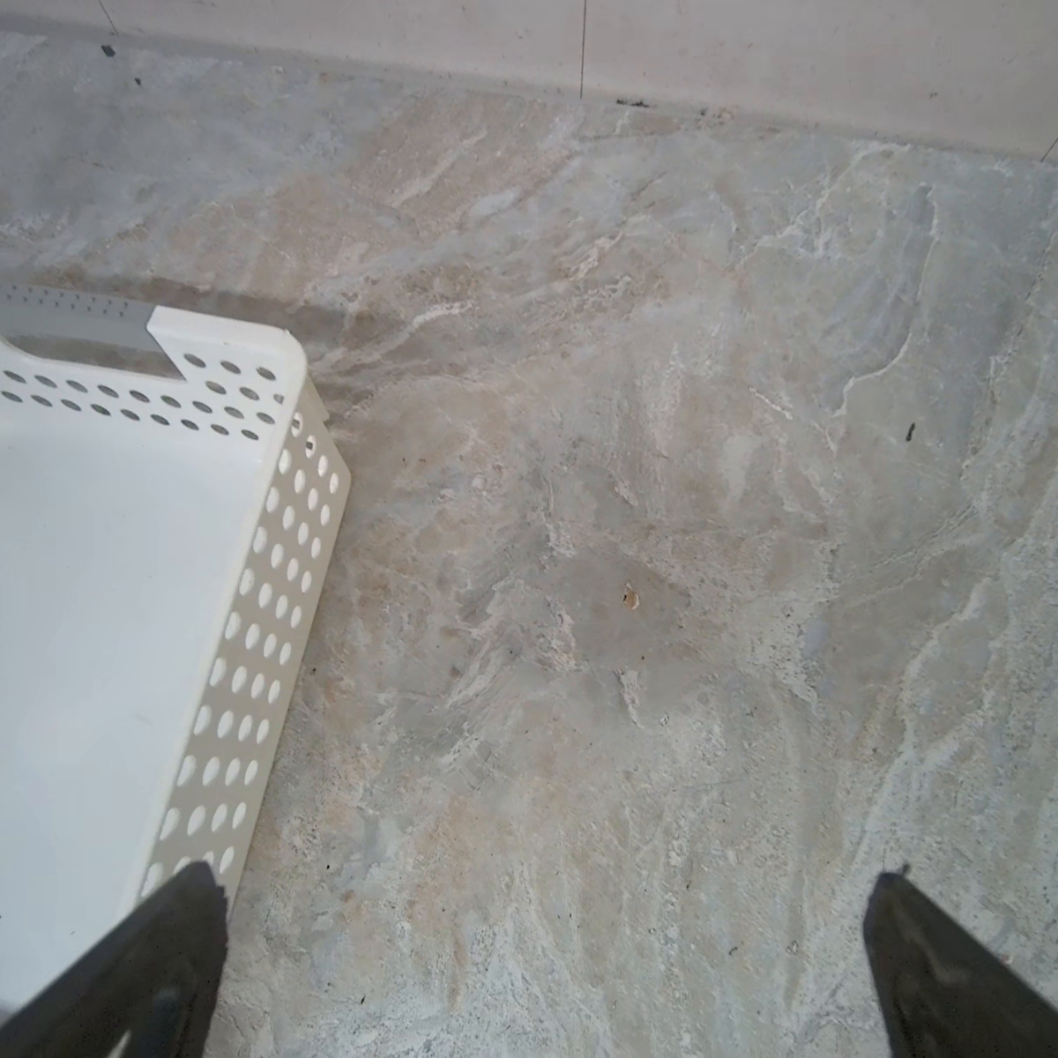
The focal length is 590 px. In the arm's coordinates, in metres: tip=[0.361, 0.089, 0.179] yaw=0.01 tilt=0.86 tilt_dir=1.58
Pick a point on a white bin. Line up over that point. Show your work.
White bin: pixel (41, 541)
Where the gripper would land: (574, 838)
Offset right in the picture ≈ -0.262 m
Offset up in the picture ≈ 0.120 m
Picture right, in the arm's axes = (cos(yaw), sin(yaw)) = (cos(0.01), sin(0.01)) = (1.000, 0.010)
Picture up, in the arm's axes = (-sin(yaw), cos(yaw)) = (-0.010, 1.000)
Move = offset right × picture right + offset up × picture up = -0.262 × (1.000, 0.010) + 0.120 × (-0.010, 1.000) = (-0.263, 0.117) m
Goal = tip + move = (0.361, 0.089) + (-0.263, 0.117) = (0.098, 0.206) m
Length of the move = √((-0.263)² + 0.117²) = 0.288 m
Already lined up (within 0.02 m)? 0.288 ≥ 0.02, so no
